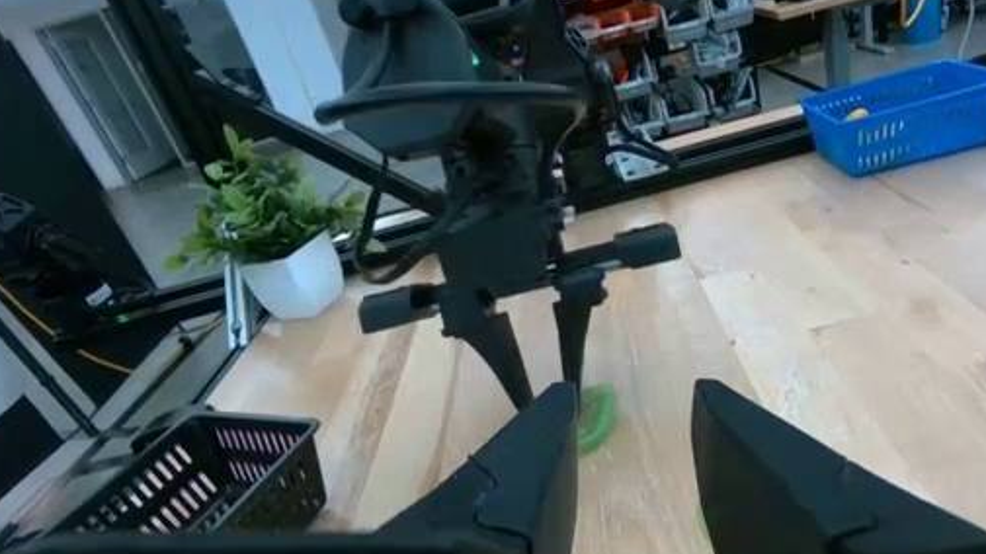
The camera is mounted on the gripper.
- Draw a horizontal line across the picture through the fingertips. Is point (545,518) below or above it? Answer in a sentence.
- Point (545,518) appears below the fingertips in the picture.
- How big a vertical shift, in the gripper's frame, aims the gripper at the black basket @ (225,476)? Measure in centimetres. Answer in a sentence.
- Offset is 18.9 cm down.
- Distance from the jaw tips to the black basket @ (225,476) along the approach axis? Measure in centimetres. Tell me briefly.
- Roughly 23.4 cm ahead of the tips.
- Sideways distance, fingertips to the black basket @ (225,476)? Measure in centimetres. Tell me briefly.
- Roughly 22.8 cm left for the black basket @ (225,476).
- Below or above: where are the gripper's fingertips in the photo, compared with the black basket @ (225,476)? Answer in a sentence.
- The gripper's fingertips appear above the black basket @ (225,476) in the photo.
